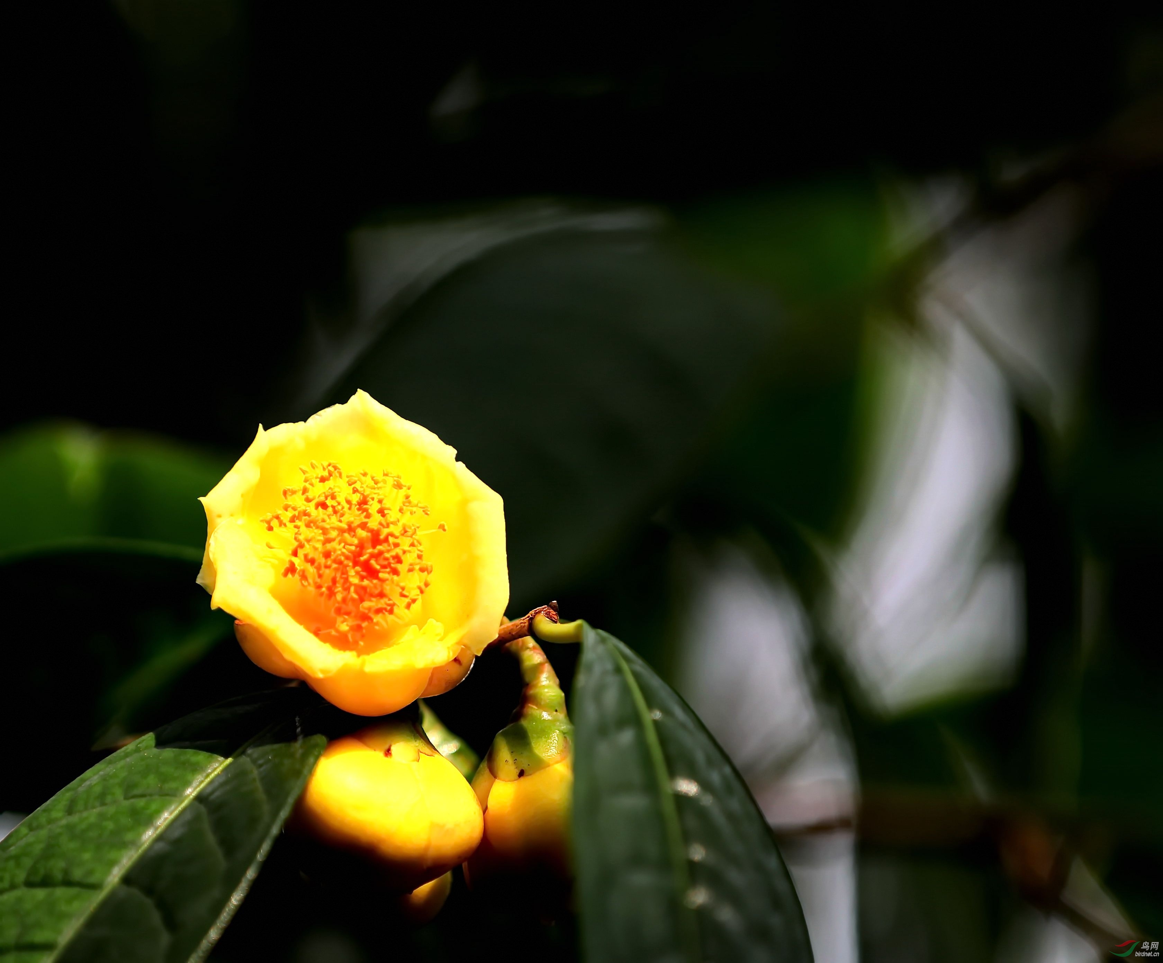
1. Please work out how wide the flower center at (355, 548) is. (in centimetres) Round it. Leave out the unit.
3
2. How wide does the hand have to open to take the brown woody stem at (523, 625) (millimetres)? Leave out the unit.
3
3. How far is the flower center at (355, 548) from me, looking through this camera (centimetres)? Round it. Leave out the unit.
19
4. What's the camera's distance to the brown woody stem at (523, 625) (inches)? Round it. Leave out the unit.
8
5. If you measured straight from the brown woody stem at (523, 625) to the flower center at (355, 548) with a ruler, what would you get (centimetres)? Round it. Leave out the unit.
3
